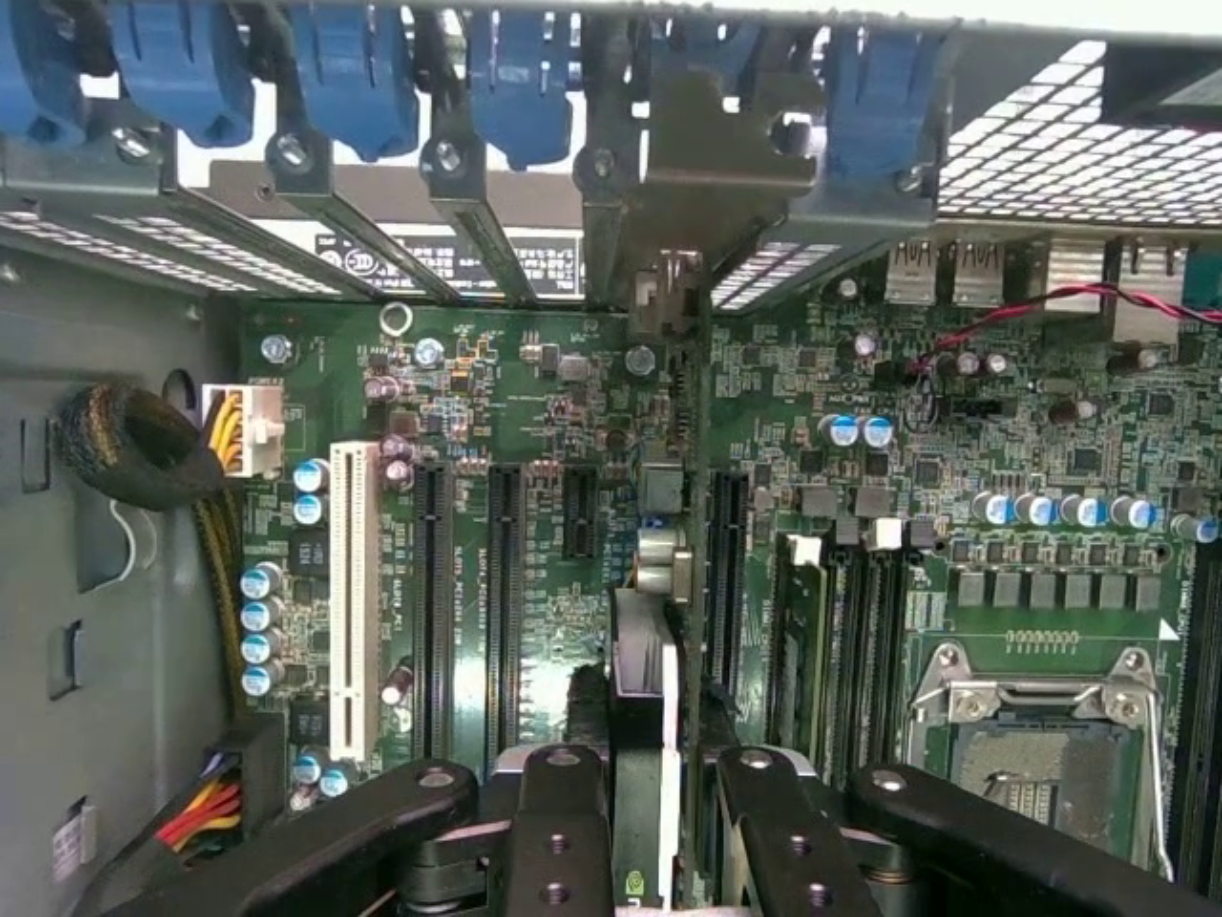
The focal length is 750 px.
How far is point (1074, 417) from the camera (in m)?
0.20
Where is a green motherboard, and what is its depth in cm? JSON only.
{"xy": [533, 411], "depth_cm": 20.9}
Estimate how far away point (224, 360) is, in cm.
20.7
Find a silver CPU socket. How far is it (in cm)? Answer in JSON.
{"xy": [1041, 744], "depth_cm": 21.9}
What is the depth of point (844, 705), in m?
0.22
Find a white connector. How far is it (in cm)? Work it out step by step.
Pixel: (350, 595)
Opposite edges: (355, 442), (355, 761)
Size in the image = 761 - 442 = 319 px
Real size: about 8.6 cm
Depth = focal length * real size / size in the image = 750 * 8.6 / 319 = 20.2 cm
